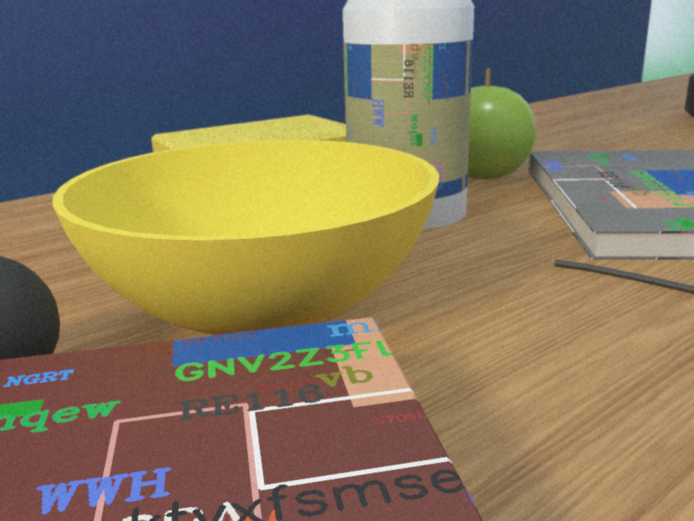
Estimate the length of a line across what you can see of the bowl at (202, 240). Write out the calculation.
True span ≈ 11.0 cm
Opposite edges: (80, 254), (428, 215)
Span in the image = √((428 - 80)² + (254 - 215)²) = 350 px
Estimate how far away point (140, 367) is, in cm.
16.8
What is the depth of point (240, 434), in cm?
14.1
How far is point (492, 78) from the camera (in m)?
0.969
